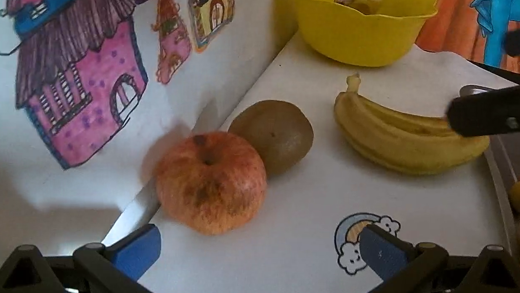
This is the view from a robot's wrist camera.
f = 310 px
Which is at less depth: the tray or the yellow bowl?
The tray.
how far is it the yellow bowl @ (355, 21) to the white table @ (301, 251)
257 mm.
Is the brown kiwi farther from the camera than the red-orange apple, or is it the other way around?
The brown kiwi.
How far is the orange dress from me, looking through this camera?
602 mm.
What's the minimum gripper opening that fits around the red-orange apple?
66 mm.
